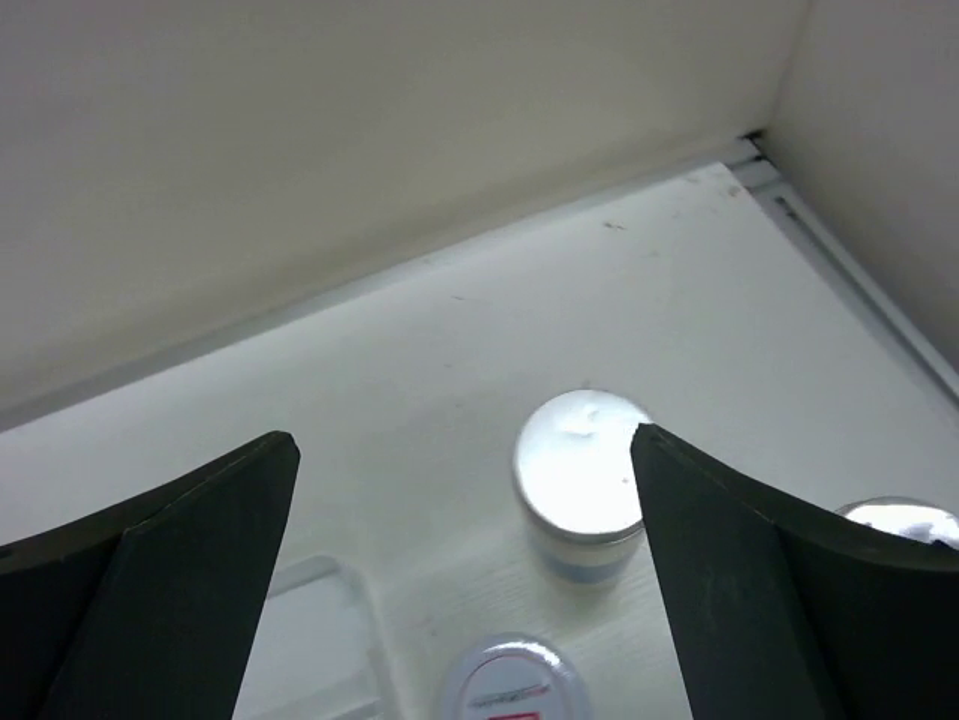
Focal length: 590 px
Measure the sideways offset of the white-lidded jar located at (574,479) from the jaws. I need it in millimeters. right: 39
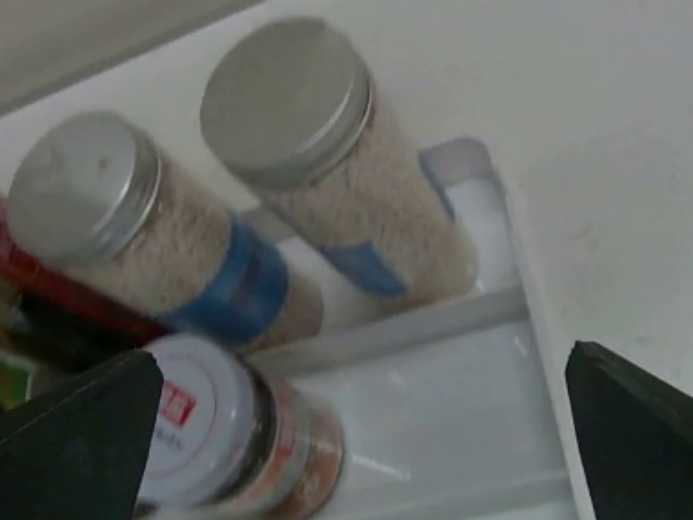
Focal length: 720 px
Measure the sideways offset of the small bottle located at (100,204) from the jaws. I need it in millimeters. left: 89
